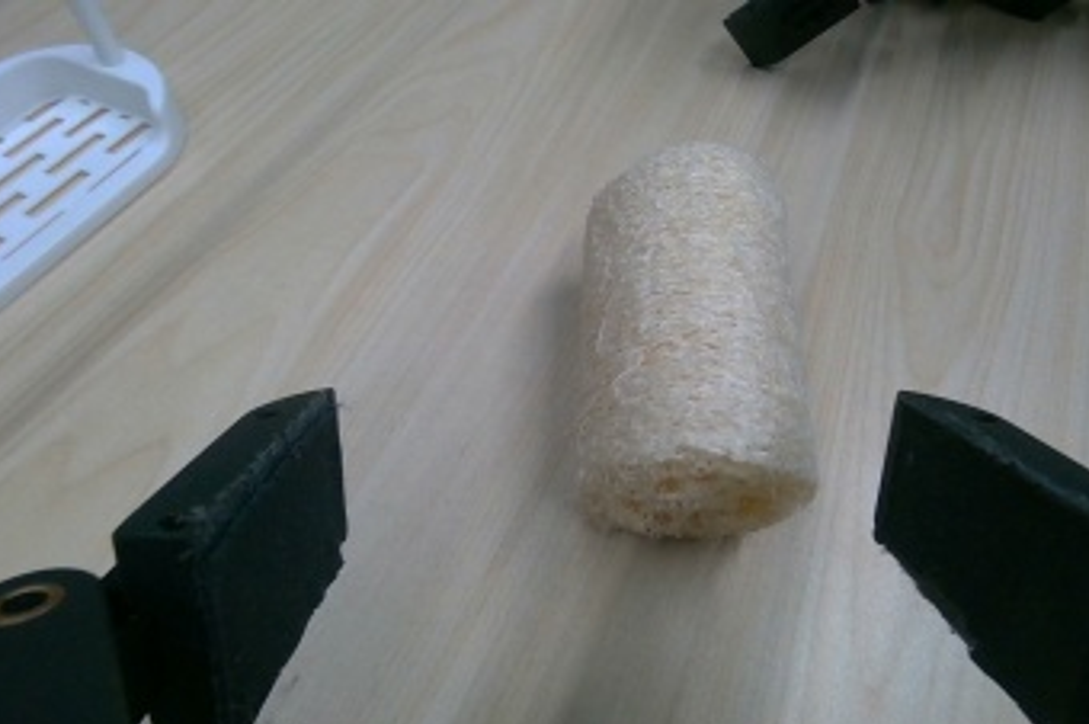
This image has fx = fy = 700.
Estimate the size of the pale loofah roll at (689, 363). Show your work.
Real size ≈ 8.5 cm
Edge pixels: (678, 149), (698, 536)
Size in the image = √((698 − 678)² + (536 − 149)²) = 388 px
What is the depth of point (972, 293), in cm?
20.2
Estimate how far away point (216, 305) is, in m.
0.190
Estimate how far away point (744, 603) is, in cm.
15.1
